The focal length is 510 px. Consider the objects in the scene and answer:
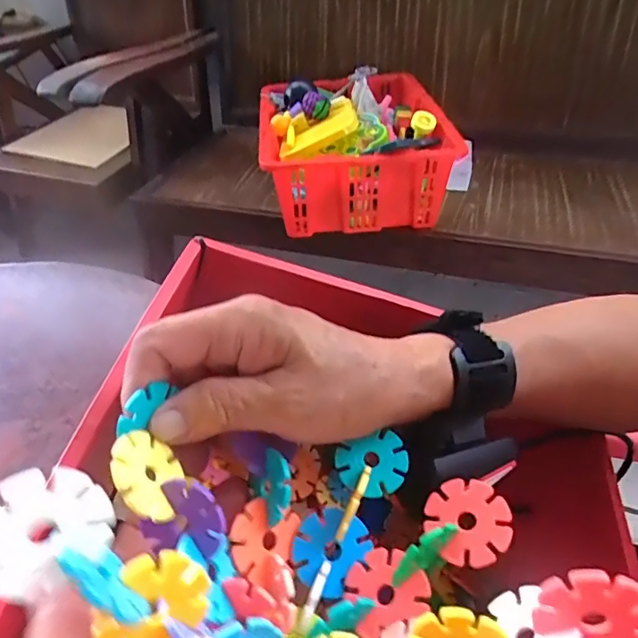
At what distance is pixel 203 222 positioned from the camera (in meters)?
1.053

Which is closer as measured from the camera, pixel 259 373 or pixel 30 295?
pixel 259 373

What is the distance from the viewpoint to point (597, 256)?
0.819 meters

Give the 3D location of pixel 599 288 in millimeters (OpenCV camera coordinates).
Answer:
(477, -52, 861)

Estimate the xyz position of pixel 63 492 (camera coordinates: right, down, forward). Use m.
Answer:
(-0.065, 0.044, 0.129)

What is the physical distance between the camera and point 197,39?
1.222 meters

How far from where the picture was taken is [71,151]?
3.992ft

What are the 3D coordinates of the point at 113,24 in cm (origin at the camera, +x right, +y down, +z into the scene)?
(-52.7, -75.7, 130.1)

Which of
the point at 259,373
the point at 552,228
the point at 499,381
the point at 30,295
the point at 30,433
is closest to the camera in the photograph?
the point at 259,373

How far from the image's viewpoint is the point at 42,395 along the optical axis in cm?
49.2

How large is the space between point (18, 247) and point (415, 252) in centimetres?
121.9

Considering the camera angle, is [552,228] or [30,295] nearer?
[30,295]

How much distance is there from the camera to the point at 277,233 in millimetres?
972

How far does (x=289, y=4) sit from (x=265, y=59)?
128 mm

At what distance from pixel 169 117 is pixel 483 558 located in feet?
3.746

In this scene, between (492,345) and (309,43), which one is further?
(309,43)

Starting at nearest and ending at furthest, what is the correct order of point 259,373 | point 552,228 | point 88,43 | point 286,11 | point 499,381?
1. point 259,373
2. point 499,381
3. point 552,228
4. point 286,11
5. point 88,43

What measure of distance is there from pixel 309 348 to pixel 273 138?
779 mm

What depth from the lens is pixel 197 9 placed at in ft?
4.053

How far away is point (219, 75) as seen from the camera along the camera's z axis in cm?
125.7

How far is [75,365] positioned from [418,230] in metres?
0.607

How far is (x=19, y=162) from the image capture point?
1253 millimetres

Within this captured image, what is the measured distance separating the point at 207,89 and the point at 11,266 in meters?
0.864
